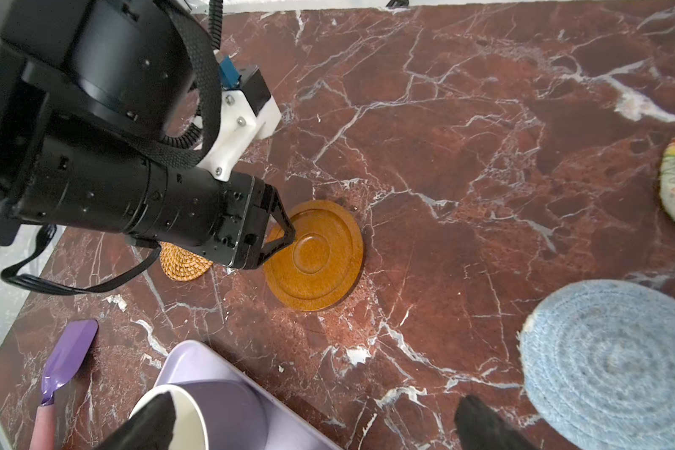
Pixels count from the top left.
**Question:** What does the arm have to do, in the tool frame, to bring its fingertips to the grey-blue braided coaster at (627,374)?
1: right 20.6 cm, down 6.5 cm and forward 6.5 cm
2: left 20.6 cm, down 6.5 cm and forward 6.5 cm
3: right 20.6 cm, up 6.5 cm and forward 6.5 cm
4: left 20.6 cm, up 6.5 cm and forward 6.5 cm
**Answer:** 1

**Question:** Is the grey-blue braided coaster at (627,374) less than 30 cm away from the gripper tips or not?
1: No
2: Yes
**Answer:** 2

